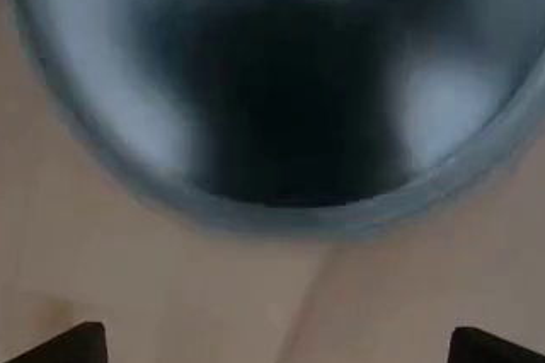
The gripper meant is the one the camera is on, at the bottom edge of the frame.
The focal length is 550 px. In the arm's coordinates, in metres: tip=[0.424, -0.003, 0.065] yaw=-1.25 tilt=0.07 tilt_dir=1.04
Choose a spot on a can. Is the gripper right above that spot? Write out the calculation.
Can: at (314, 67)
Where the gripper would land: (283, 255)
Error right in the image ≈ 0.008 m
Error up in the image ≈ 0.057 m
Image right, in the arm's axes = (cos(yaw), sin(yaw)) = (cos(-1.25), sin(-1.25)) = (0.315, -0.949)
Image up, in the arm's axes = (-sin(yaw), cos(yaw)) = (0.949, 0.315)
Move = error right * image right + error up * image up = 0.008 * (0.315, -0.949) + 0.057 * (0.949, 0.315) = (0.057, 0.010) m
Target = tip + move = (0.424, -0.003) + (0.057, 0.010) = (0.481, 0.007) m
Distance to move = sqrt(0.057^2 + 0.010^2) = 0.058 m
Lined up (within 0.02 m)? 0.058 >= 0.02, so no
